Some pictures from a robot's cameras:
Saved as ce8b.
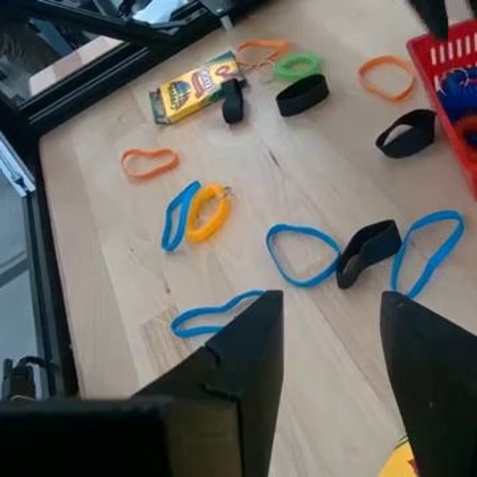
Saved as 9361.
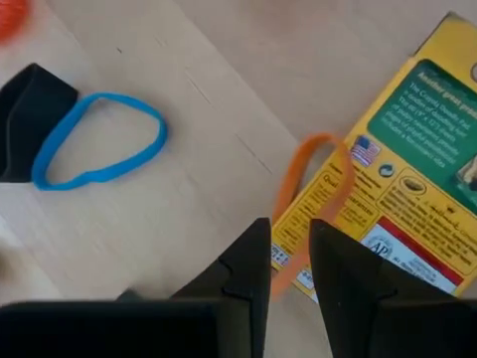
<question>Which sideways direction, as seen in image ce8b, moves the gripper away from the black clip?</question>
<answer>left</answer>
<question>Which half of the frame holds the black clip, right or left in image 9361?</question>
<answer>left</answer>
